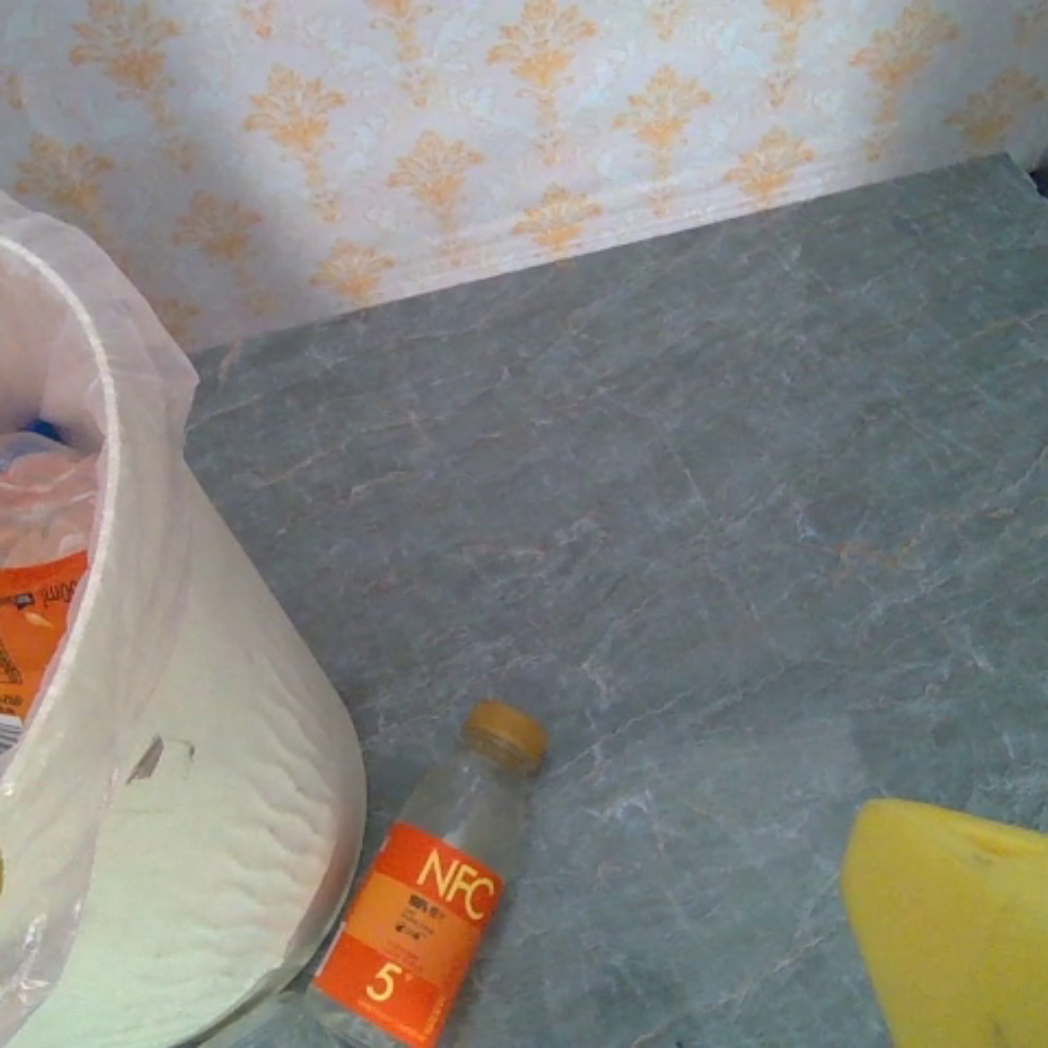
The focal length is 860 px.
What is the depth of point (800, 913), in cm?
38.2
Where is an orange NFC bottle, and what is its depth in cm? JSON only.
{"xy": [389, 981], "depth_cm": 34.6}
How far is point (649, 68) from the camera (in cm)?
49.0
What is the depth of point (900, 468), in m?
0.476
